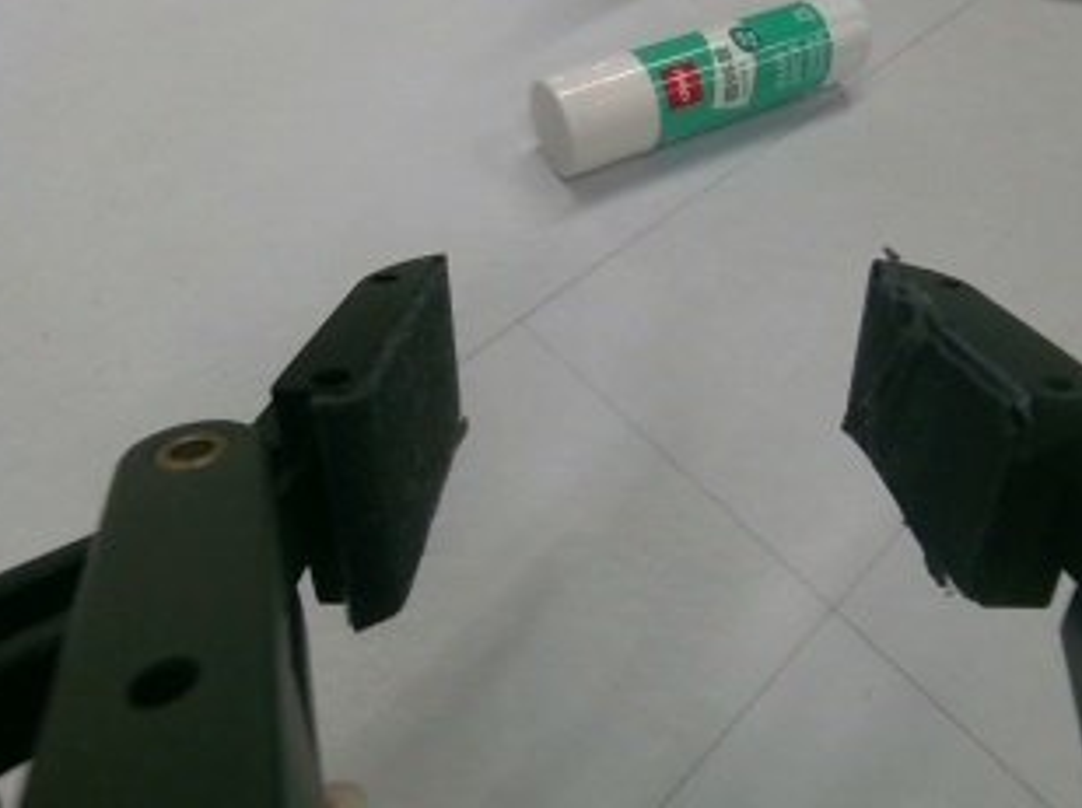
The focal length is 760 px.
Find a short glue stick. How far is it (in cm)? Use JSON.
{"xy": [628, 103], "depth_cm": 18.9}
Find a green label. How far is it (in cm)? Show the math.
Position in the image: (747, 64)
Endpoints: (723, 28), (752, 114)
Apparent size = √((752 − 723)² + (114 − 28)²) = 91 px
Actual size ≈ 2.3 cm
Distance = focal length × actual size / apparent size = 760 × 2.3 / 91 = 19.2 cm
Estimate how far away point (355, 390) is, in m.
0.079
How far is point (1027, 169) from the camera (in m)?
0.214
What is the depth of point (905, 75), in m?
0.233
